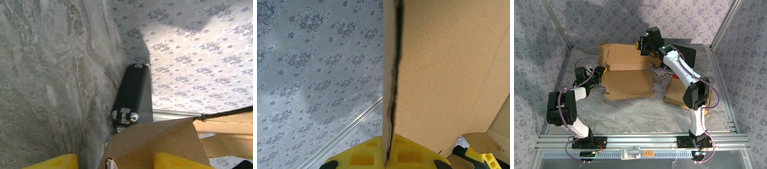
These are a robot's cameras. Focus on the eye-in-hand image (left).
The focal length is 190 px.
Input: Which direction, left or right, aligns the end effector with the black case at [131, 92]?
Output: Right
Input: How far does the hand need to go straight ahead to be even with the black case at [131, 92]? (Unit: cm)
Output: 37.4 cm
